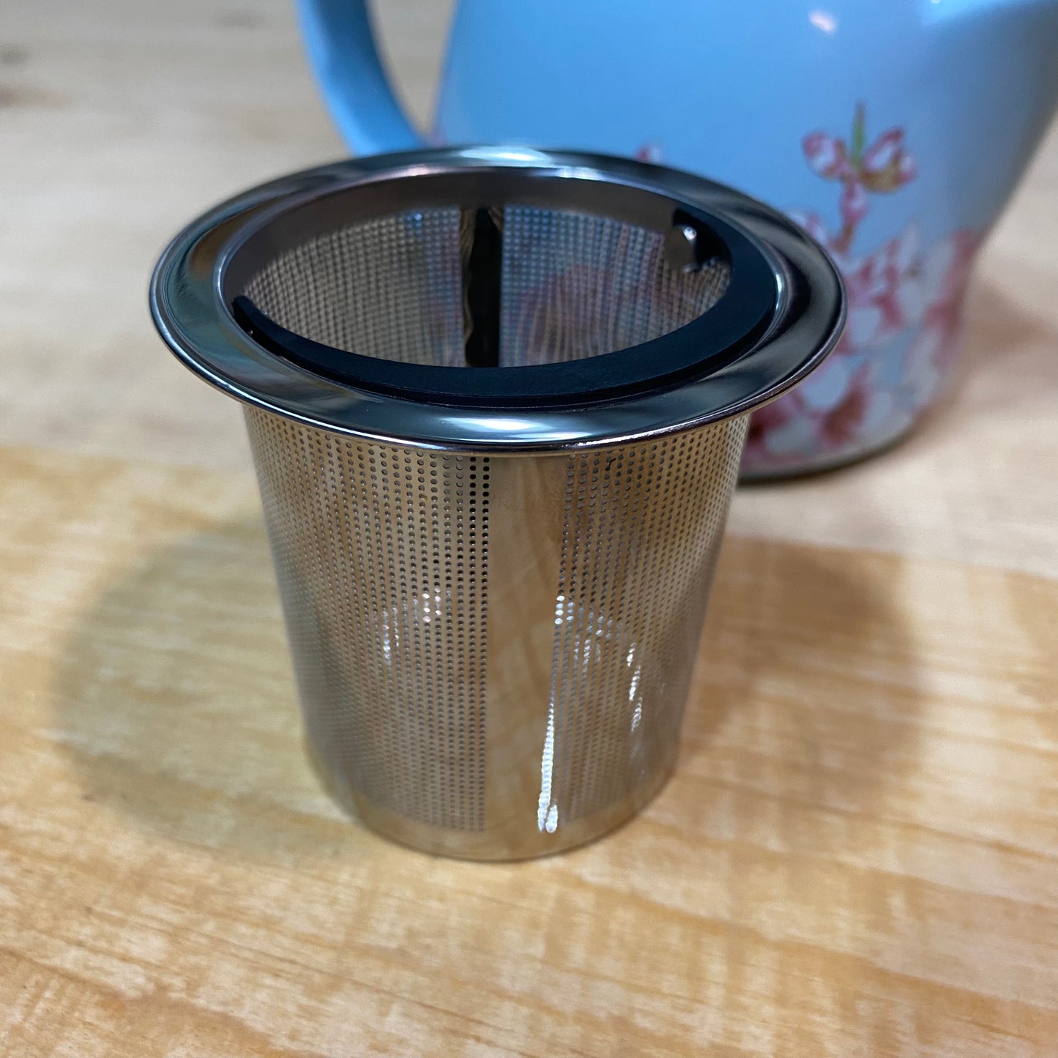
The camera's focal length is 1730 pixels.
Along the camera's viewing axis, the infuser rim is 7 inches out.
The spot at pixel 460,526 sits 8 inches from the camera.
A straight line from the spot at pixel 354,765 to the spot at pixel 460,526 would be 2 inches long.
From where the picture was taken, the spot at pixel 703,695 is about 10 inches away.
